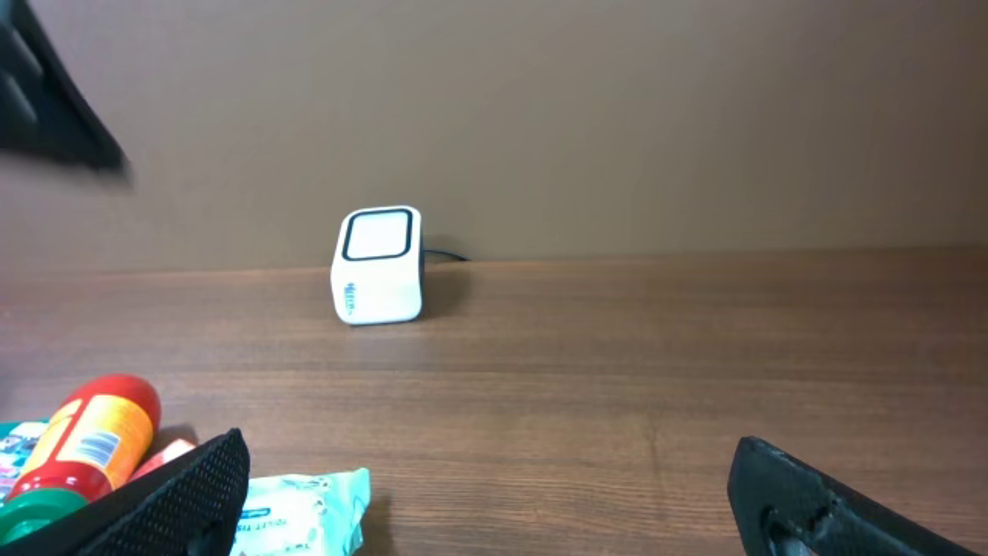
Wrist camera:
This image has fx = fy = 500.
1. If you read the photo like a line of Hebrew text, does the mint-green pouch come before or after the middle?
After.
2. Making a collage where they overlap and the real depth order is kept, which of the white barcode scanner or the mint-green pouch goes behind?
The white barcode scanner.
